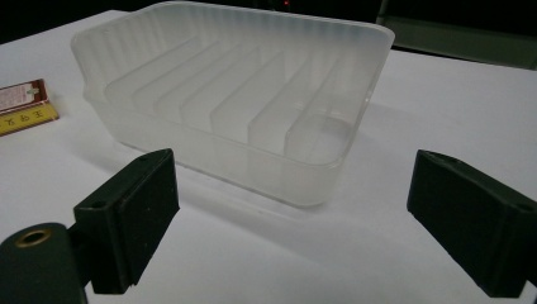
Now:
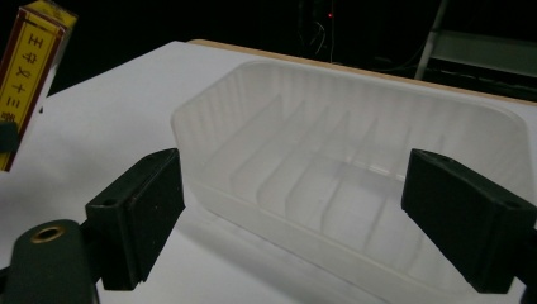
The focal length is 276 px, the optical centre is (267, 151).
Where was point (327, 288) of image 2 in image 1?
[230, 196]
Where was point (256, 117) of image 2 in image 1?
[169, 52]
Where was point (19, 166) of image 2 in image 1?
out of view
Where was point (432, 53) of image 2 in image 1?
hidden
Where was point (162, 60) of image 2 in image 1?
[95, 27]
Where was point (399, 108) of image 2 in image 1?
[301, 37]
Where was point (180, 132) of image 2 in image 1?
[84, 58]
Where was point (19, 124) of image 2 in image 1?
out of view
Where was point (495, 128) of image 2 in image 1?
[377, 44]
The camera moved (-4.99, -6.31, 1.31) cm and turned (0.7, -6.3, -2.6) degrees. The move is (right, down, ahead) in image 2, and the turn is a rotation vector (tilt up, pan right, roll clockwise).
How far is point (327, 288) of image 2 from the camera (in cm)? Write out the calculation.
Match in image 1: (230, 196)
Lens distortion: small
Corrected for the turn = (230, 196) rotated by (-0.7, 6.3, 2.6) degrees = (258, 198)
Parallax in y = 198 - 288 = -90 px
Pixels from centre = 198 - 151 = 47 px
Depth = (focal length × move down - pixels from centre × move ahead) / parallax = (276 × (-6.31) - 47 × 1.31) / (-90) = (-1741.56 - 61.57) / (-90) = -1803.13 / (-90) = 20.0 cm
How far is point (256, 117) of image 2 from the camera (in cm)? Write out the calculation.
Match in image 1: (169, 52)
Lens distortion: small
Corrected for the turn = (169, 52) rotated by (-0.7, 6.3, 2.6) degrees = (207, 55)
Parallax in y = 55 - 117 = -62 px
Pixels from centre = 55 - 151 = -96 px
Depth = (focal length × move down - pixels from centre × move ahead) / parallax = (276 × (-6.31) - (-96) × 1.31) / (-62) = (-1741.56 - (-125.76)) / (-62) = -1615.8 / (-62) = 26.1 cm
